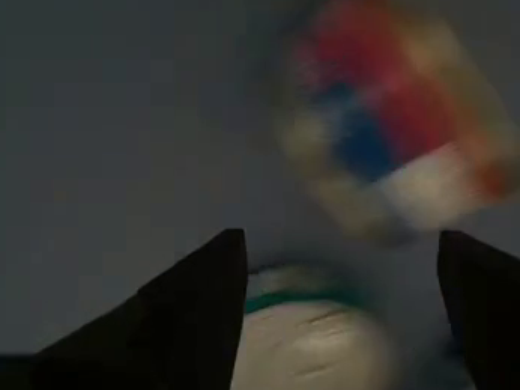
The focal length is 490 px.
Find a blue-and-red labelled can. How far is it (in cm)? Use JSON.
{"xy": [442, 158], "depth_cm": 14.0}
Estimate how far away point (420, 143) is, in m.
0.139
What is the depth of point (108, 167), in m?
0.207
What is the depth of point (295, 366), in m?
0.212
